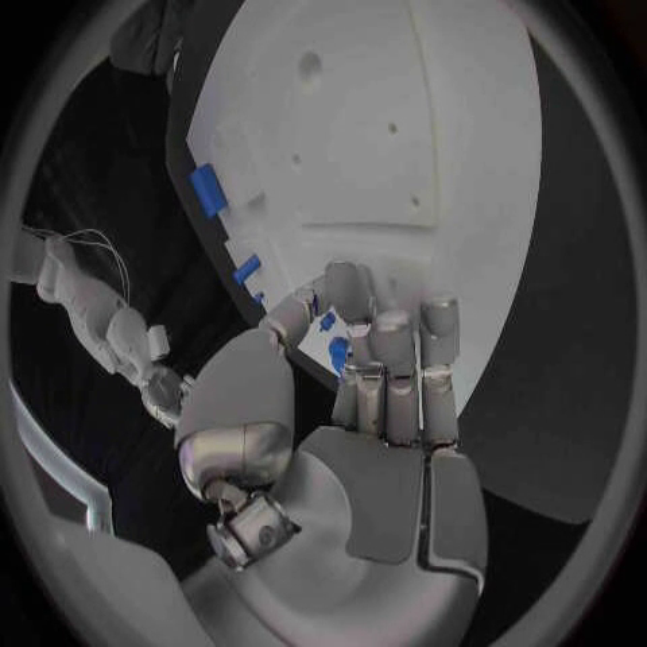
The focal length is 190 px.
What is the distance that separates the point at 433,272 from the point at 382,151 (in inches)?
2.52

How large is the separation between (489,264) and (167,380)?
0.42 meters

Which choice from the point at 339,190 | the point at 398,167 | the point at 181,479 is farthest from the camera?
the point at 181,479

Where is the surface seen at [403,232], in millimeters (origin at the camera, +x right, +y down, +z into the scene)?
(46, -43, 99)

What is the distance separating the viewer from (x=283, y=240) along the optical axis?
0.602 feet

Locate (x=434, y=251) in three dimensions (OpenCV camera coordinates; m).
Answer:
(0.062, -0.033, 0.093)

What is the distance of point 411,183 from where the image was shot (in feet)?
0.24

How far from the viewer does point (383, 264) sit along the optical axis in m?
0.11

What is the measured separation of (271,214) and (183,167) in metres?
0.31

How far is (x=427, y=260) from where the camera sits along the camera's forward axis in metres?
0.09

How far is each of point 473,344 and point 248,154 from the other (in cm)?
22.2

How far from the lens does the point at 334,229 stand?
0.13 meters

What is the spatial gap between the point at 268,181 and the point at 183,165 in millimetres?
304

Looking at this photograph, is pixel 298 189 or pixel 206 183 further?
pixel 206 183

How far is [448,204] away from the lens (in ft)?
0.24

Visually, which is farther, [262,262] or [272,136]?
[262,262]

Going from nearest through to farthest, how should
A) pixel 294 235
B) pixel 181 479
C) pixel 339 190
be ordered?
pixel 339 190
pixel 294 235
pixel 181 479

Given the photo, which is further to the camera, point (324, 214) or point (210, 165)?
point (210, 165)

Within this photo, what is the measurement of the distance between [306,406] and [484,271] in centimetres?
65.2

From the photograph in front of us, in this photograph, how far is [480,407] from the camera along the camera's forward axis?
137 mm

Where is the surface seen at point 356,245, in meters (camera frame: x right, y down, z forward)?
(0.021, -0.043, 0.123)

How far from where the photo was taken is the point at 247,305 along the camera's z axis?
20.30 inches

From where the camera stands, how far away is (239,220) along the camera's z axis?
22.4cm
